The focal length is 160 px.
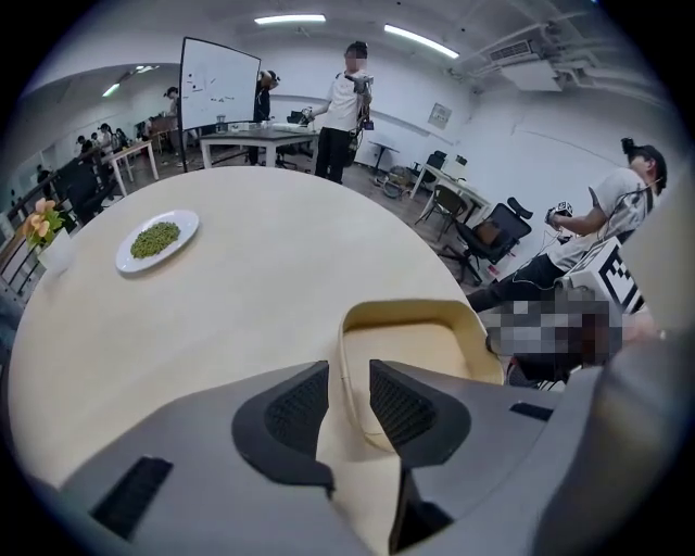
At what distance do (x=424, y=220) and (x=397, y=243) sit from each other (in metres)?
2.620

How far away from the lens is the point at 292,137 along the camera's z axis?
3.643ft

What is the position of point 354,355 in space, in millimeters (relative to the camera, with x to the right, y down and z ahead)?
(9, 70, 151)

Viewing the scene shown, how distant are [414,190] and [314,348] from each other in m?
3.680

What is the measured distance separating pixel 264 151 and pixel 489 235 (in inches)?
155.49

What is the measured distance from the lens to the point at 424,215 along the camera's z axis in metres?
2.362

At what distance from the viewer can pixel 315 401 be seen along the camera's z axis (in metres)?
0.092

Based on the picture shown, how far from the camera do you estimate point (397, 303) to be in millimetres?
160

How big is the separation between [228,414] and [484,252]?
6.631ft

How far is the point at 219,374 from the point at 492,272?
2563mm

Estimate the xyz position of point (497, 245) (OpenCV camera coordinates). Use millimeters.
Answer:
(1630, -398, 1371)

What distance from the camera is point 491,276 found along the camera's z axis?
1.725 metres

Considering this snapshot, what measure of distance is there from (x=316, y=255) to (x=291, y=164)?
334.0 cm

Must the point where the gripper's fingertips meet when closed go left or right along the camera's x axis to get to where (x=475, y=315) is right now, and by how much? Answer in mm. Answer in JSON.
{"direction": "right", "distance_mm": 149}

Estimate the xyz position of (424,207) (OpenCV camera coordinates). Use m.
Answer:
(1.536, -1.476, 2.887)

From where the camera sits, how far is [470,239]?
56.35 inches

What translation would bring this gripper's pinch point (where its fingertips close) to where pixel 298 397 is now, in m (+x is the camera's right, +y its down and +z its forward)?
(-0.033, 0.008, -0.035)

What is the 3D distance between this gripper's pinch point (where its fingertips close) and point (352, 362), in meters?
0.043

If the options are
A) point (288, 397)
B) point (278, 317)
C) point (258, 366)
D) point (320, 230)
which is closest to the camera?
point (288, 397)

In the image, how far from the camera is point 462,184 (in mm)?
1991

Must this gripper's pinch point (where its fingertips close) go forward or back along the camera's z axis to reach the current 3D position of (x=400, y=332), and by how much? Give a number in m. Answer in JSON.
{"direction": "forward", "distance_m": 0.069}

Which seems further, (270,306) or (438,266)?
(438,266)

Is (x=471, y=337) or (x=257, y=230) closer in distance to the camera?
(x=471, y=337)

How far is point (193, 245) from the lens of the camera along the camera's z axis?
0.192m

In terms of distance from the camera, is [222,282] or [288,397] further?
[222,282]

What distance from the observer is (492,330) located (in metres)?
0.137

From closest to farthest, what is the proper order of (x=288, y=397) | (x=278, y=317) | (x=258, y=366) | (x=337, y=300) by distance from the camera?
(x=288, y=397), (x=258, y=366), (x=278, y=317), (x=337, y=300)
